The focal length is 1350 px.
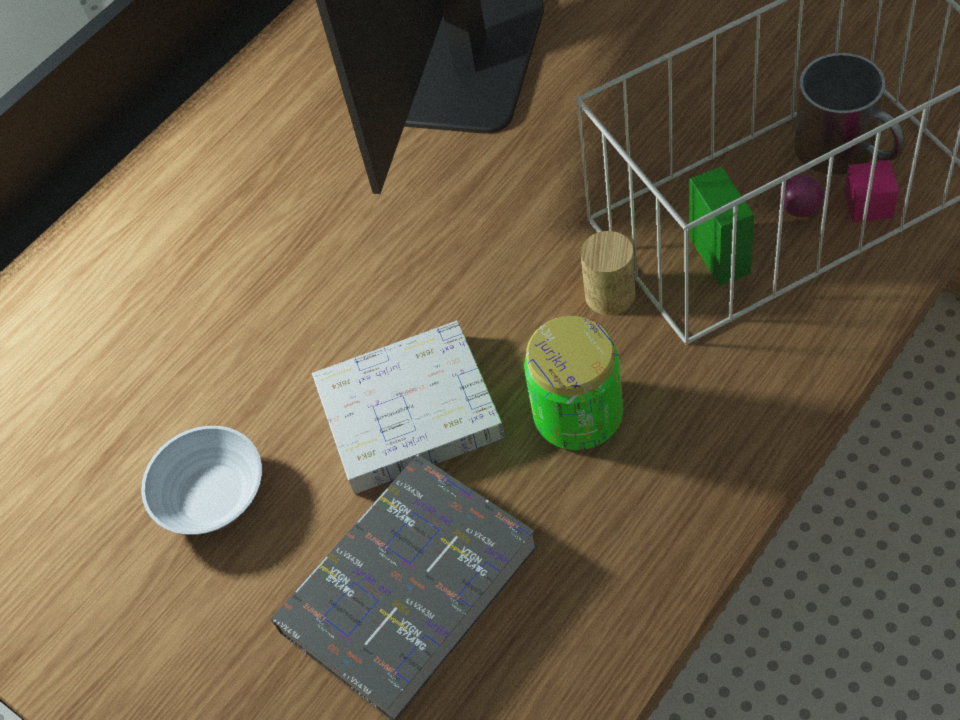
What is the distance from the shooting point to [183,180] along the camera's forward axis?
150.2cm

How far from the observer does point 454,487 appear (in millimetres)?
1207

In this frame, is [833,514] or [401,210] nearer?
[401,210]

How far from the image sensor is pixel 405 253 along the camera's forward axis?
1404mm

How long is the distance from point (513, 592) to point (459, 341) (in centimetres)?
25.6

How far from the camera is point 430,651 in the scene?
1.12 meters

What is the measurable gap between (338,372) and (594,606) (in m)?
0.34

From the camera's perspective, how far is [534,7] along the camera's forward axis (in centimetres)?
157.0

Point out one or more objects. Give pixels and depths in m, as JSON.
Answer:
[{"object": "mug", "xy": [836, 127], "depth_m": 1.333}, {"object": "jar", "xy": [574, 382], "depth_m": 1.163}]

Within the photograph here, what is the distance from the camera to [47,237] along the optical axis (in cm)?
148.1

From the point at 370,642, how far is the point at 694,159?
24.41 inches

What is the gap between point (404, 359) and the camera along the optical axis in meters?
1.30

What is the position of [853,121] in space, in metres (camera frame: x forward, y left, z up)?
(1.325, -0.365, 0.233)

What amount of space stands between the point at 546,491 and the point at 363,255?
0.34 meters

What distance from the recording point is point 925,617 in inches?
81.50

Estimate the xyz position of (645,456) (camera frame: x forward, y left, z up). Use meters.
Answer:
(1.236, -0.151, -0.088)

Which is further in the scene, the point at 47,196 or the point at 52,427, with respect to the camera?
the point at 47,196

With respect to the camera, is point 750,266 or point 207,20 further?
point 207,20
